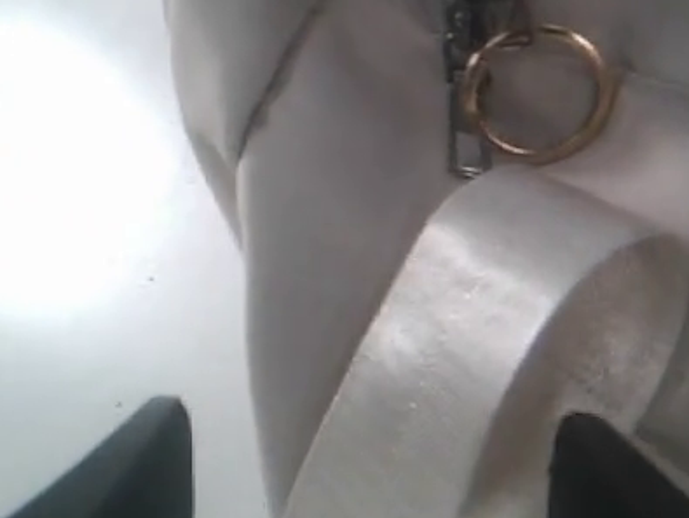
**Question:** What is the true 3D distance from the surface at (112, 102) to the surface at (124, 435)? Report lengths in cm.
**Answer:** 37.0

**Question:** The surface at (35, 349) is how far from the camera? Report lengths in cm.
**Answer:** 39.7

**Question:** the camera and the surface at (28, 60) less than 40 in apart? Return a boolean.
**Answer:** true

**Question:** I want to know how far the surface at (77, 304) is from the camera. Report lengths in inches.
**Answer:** 15.5

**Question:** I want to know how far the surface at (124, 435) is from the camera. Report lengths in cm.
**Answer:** 10.3

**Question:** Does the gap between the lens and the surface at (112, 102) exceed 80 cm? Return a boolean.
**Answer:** false

